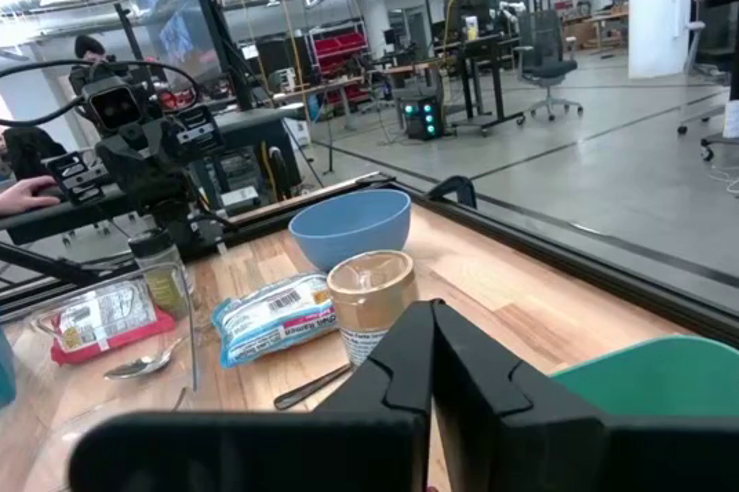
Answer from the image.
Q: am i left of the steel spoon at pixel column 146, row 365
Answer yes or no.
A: no
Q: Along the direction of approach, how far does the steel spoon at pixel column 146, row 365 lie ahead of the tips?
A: 26.7 centimeters along the approach axis.
